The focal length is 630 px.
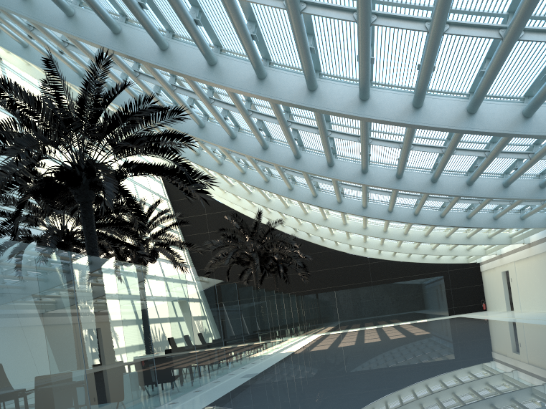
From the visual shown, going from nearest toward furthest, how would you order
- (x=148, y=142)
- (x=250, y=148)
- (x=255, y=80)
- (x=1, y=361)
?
(x=1, y=361) < (x=255, y=80) < (x=148, y=142) < (x=250, y=148)

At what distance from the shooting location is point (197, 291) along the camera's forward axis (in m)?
15.3

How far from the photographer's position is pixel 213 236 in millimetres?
43503

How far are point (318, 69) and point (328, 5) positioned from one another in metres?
3.01

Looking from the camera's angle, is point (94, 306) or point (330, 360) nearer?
point (94, 306)

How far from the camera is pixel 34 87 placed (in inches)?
1138

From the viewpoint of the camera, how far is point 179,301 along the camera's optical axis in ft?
44.9

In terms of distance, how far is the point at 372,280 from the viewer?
136 ft

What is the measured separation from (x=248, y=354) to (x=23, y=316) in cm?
1331

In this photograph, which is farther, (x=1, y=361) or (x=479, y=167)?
(x=479, y=167)

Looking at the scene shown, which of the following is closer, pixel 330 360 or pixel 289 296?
pixel 330 360

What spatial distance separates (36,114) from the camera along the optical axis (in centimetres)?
1224

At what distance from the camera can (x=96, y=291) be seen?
9581mm

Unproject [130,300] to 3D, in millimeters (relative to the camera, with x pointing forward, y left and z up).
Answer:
(10848, 2472, -1663)

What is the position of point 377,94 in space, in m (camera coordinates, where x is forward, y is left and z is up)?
(11.60, -1.87, 1.93)

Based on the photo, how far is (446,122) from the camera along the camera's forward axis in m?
11.3

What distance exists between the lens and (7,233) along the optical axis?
18021mm

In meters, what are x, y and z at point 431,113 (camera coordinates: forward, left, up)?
(11.40, -2.82, 1.59)

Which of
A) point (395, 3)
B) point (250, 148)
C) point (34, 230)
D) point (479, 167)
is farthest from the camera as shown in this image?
point (34, 230)

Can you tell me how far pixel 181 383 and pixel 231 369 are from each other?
479 centimetres

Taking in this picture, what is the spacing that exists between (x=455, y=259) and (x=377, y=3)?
111ft

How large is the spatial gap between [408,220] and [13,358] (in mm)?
18002

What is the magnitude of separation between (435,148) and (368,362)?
525 centimetres
